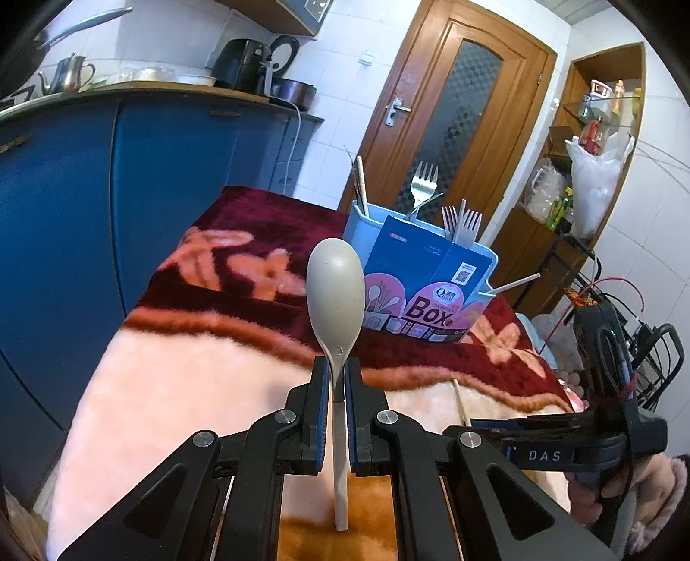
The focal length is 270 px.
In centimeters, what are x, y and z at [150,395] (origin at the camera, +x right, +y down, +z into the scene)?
(-13.0, 6.9, 14.0)

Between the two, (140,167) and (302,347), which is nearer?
(302,347)

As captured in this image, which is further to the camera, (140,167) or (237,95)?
(237,95)

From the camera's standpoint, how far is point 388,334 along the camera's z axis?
0.278m

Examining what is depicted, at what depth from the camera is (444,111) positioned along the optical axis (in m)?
1.112

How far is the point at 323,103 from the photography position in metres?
1.242

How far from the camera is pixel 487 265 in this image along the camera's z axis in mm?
238

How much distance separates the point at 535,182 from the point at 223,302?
147.6cm

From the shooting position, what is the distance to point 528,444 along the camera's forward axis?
0.343 ft

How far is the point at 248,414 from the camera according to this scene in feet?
0.528

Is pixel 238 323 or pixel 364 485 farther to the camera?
pixel 238 323

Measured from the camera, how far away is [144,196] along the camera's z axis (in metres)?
0.476

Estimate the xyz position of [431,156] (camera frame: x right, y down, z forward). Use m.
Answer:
(0.513, -0.770, 1.271)

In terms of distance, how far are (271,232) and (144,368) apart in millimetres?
262

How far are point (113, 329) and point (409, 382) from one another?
2.478 ft

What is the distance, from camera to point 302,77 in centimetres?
116.3

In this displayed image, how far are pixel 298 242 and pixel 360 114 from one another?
1.295 m
